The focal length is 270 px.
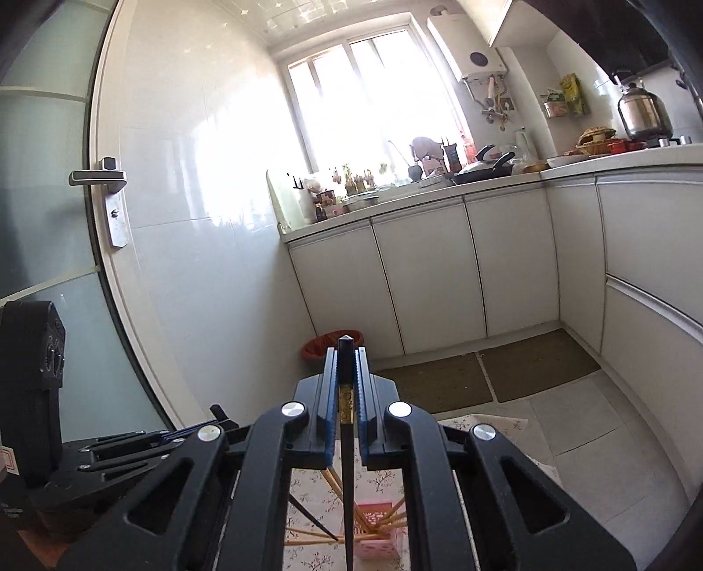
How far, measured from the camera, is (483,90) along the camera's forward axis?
1176 millimetres

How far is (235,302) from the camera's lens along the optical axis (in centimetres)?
81.0

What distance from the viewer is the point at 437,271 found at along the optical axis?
1102 mm

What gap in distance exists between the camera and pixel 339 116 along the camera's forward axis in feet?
5.25

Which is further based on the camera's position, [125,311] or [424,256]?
[424,256]

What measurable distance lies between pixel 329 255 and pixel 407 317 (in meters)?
0.45

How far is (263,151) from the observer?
115.7 cm

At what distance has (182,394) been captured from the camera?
41.9 centimetres

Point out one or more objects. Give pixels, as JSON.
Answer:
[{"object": "pink holder", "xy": [378, 530]}]

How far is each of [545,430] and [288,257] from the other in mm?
1254

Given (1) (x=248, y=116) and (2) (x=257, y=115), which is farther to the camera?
(2) (x=257, y=115)

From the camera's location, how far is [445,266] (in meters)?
1.09

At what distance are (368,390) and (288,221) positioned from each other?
1.22 metres

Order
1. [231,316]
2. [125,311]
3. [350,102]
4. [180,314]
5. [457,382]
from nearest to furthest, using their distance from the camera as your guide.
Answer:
[125,311], [180,314], [231,316], [457,382], [350,102]

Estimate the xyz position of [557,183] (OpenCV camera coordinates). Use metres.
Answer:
(0.831, -0.423, 0.765)

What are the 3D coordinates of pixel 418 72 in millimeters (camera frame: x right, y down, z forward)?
(499, -1516, 1382)

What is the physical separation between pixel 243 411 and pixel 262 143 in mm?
1184

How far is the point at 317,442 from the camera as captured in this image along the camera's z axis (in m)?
0.07
